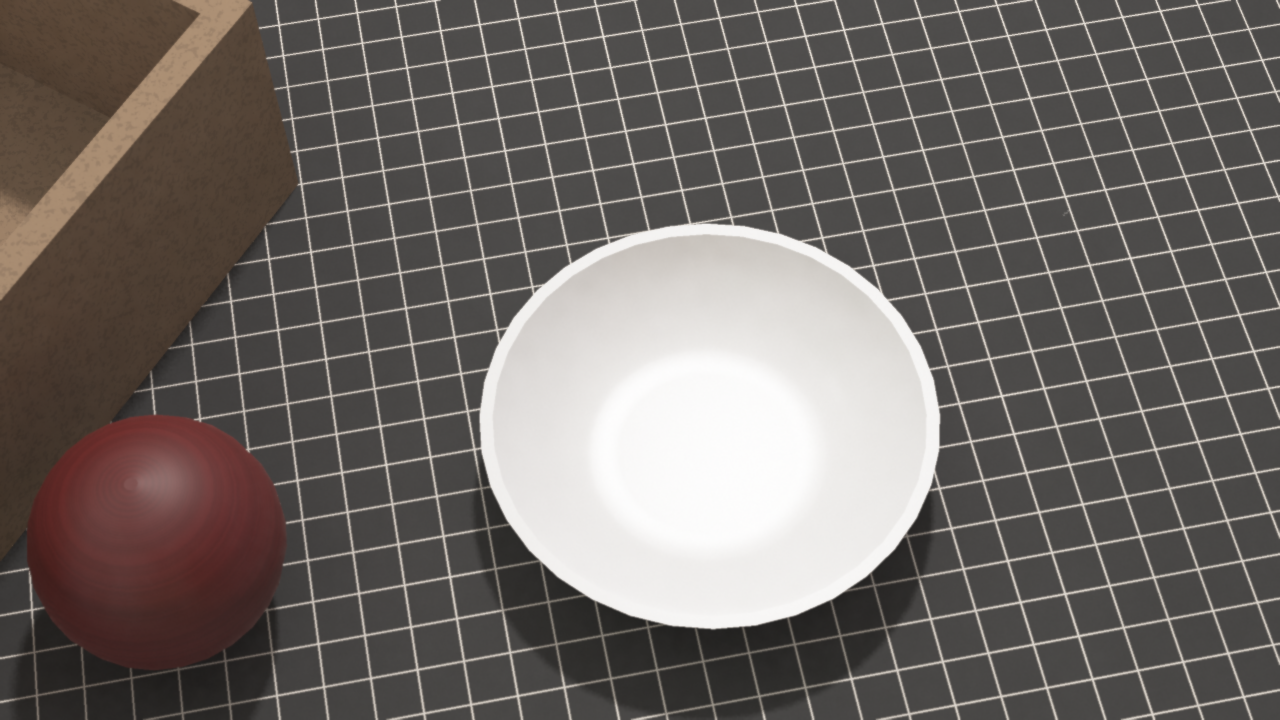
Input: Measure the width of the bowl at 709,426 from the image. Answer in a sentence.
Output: To grasp the bowl at 709,426, the gripper must open about 10.9 cm.
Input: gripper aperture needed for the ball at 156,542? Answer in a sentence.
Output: The ball at 156,542 is roughly 5.6 cm across.
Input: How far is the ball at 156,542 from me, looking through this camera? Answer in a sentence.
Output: The ball at 156,542 appears at a camera distance of 46.2 cm.
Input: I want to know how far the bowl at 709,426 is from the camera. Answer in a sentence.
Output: Looking through the camera, the bowl at 709,426 is about 53.2 cm away.
